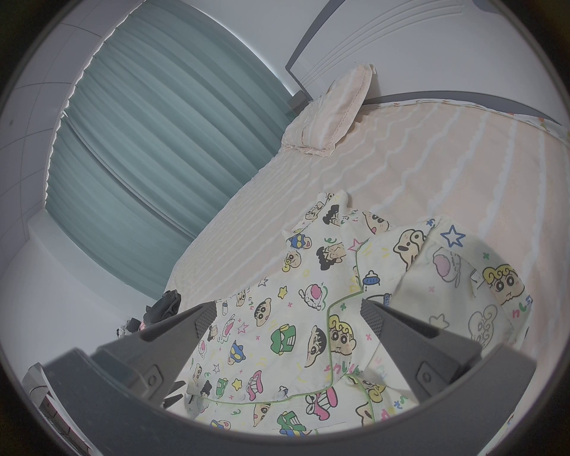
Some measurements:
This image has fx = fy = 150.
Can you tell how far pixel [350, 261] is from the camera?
Depth: 19.3 centimetres.

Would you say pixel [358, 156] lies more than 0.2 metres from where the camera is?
yes

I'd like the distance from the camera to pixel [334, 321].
It's about 15.1 centimetres away.

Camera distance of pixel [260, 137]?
I'd estimate 128.6 centimetres.

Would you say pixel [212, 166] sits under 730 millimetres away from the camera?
no

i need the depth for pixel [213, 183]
Somewhere near 136.4 centimetres.

